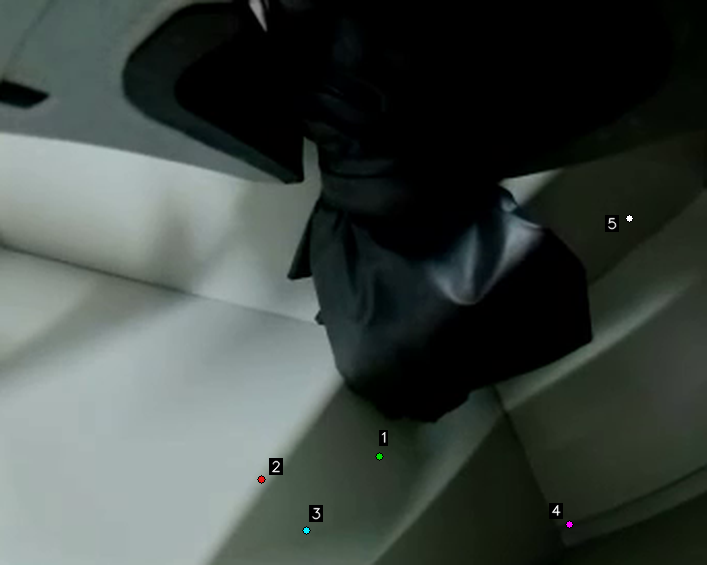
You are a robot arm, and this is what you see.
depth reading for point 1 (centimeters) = 15.4
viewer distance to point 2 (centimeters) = 11.2
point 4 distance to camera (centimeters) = 19.1
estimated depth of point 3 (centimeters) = 10.5
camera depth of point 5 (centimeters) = 19.3
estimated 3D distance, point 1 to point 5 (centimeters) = 25.6
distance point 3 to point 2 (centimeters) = 2.9
